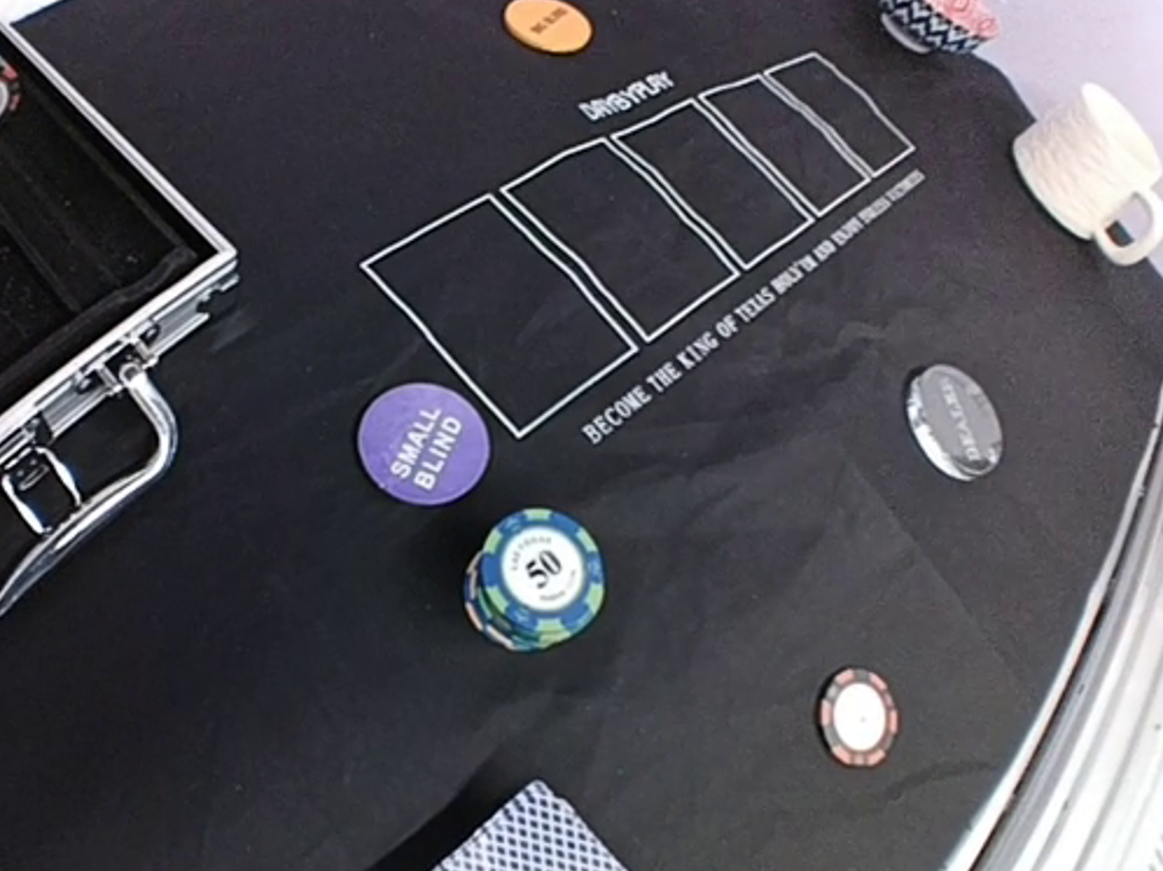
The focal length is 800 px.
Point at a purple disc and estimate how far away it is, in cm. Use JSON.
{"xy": [421, 437], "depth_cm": 28.3}
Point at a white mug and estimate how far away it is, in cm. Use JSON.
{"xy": [1087, 157], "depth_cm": 42.5}
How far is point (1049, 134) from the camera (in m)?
0.45
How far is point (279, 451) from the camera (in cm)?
27.0
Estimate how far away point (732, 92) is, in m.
0.41
